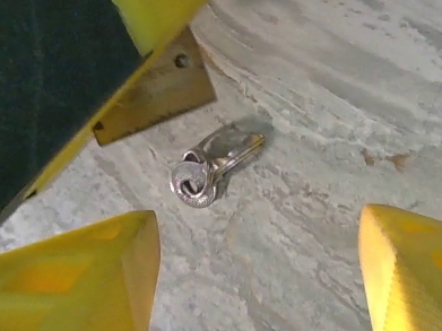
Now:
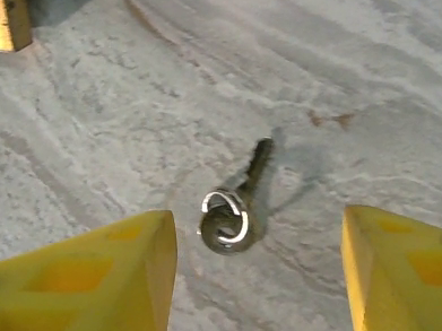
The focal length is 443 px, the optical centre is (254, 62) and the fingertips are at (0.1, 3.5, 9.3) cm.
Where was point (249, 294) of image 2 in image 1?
[305, 327]
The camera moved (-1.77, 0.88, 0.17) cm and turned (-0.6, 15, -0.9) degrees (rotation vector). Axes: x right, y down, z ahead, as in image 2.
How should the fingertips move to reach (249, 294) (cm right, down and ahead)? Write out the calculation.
In image 1: (305, 327)
Lens distortion: small
Corrected for the turn = (305, 327) rotated by (0.6, -15, 0.9) degrees = (184, 322)
Shift in x = 184 - 249 = -65 px
Pixels from centre = 184 - 254 = -70 px
Depth = (focal length * move right - pixels from centre * move ahead) / shift = (443 * (-1.77) - (-70) * 0.17) / (-65) = (-784.11 - (-11.9)) / (-65) = -772.21 / (-65) = 11.9 cm
Right of the camera = (x - centre x) * depth / focal length = (249 - 254) * 11.9 / 443 = -0.1 cm
Down from the camera = (y - centre y) * depth / focal length = (294 - 62) * 11.9 / 443 = 6.2 cm
Offset = (right, down, depth) - fingertips = (-0.1, 6.2, 11.9) - (0.1, 3.5, 9.3) = (-0.2, 2.7, 2.6) cm
Is that point where the fingertips would close? no
